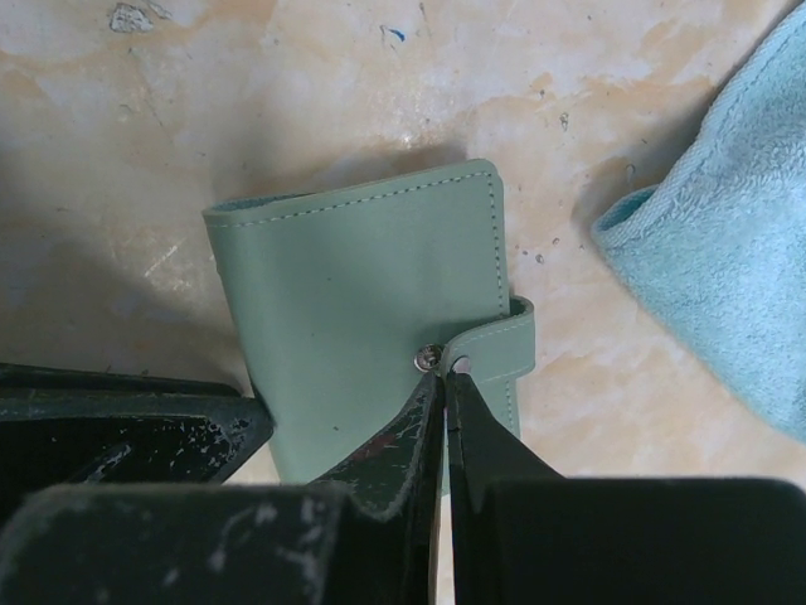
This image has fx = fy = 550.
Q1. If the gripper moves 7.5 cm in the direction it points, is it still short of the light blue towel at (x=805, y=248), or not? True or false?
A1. False.

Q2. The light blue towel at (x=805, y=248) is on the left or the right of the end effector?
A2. My answer: right.

